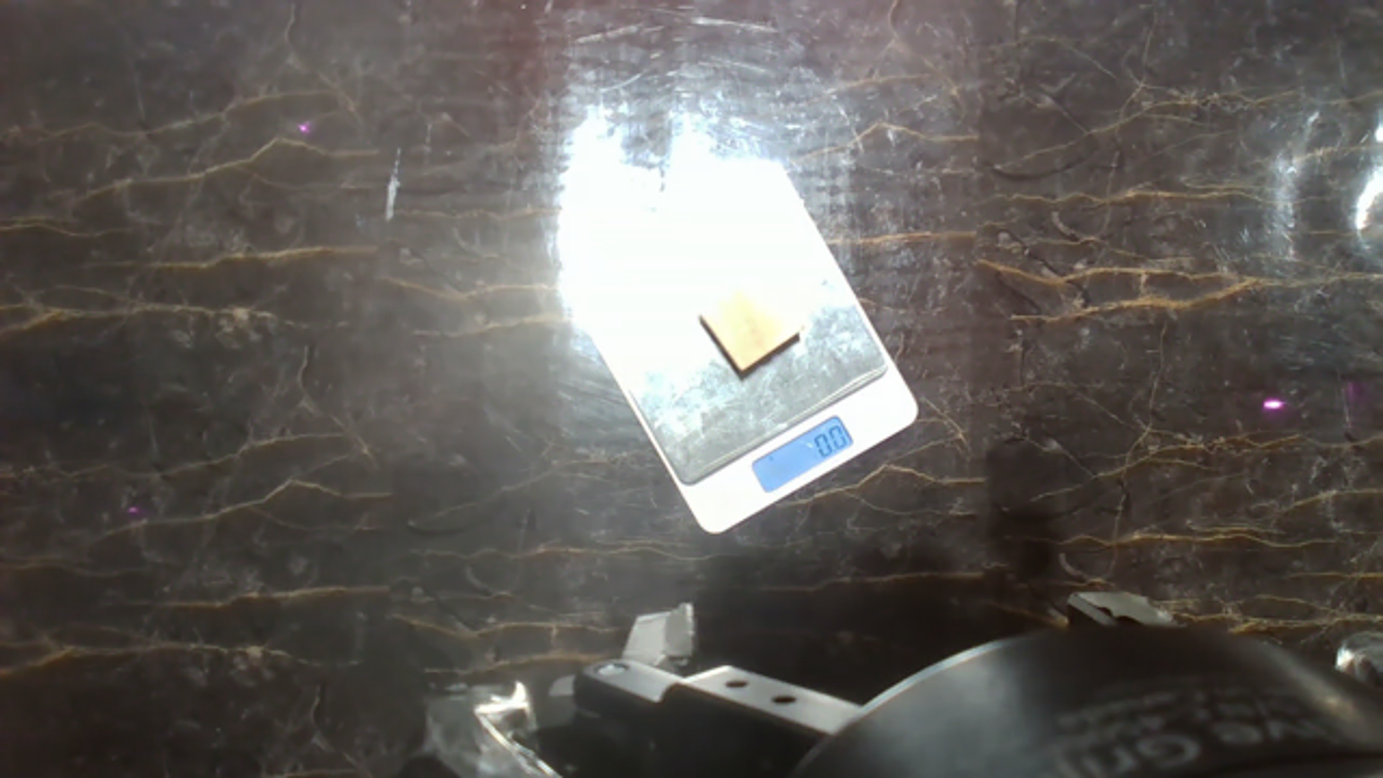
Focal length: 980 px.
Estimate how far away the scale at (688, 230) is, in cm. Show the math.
Real size ≈ 17.4 cm
Edge pixels: (611, 126), (812, 478)
Apparent size = √((812 − 611)² + (478 − 126)²) = 405 px
Depth = focal length × real size / apparent size = 980 × 17.4 / 405 = 42.1 cm
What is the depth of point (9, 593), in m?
0.428
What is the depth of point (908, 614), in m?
0.424
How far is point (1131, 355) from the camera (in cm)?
42.1
